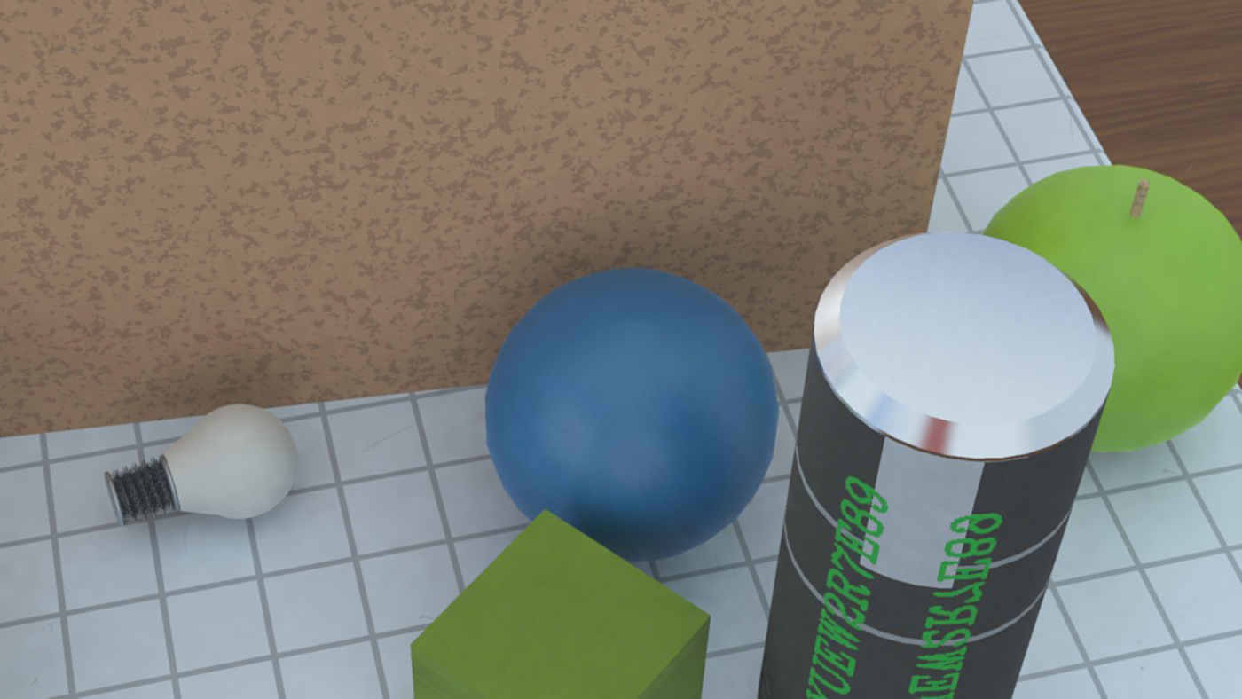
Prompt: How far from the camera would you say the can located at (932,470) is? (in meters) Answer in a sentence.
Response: The camera is 0.372 metres from the can located at (932,470).

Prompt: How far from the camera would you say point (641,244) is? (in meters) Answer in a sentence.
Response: The camera is 0.516 metres from point (641,244).

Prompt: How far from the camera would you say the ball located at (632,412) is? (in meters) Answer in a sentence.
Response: The camera is 0.463 metres from the ball located at (632,412).

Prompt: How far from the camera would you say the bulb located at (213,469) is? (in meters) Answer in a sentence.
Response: The camera is 0.496 metres from the bulb located at (213,469).

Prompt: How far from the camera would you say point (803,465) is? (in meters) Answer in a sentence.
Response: The camera is 0.403 metres from point (803,465).

